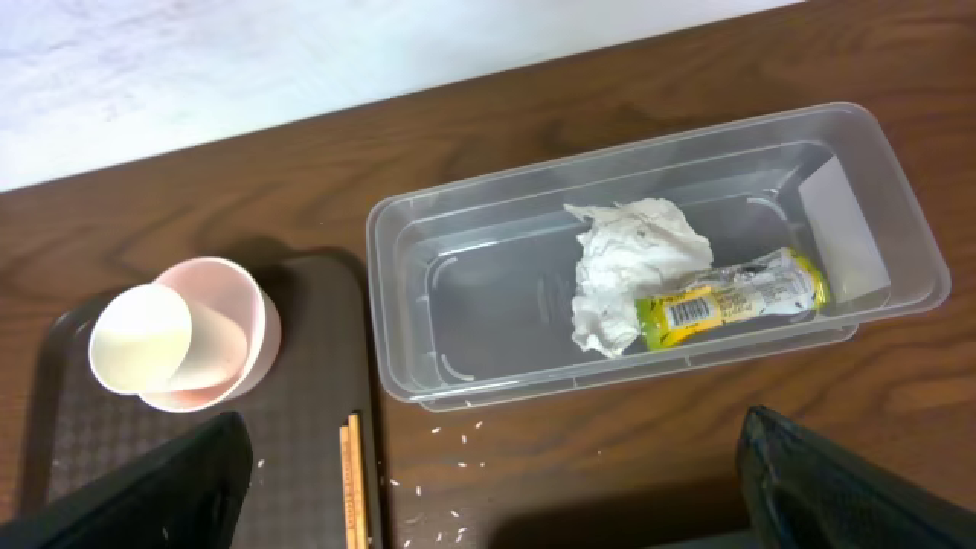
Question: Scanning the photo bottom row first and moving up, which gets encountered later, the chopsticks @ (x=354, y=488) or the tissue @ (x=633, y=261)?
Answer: The tissue

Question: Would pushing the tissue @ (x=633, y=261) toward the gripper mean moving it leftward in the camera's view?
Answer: Yes

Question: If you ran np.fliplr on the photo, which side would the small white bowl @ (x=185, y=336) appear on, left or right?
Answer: Right

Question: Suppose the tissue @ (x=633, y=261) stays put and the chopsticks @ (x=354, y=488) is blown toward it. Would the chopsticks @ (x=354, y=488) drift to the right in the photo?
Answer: Yes

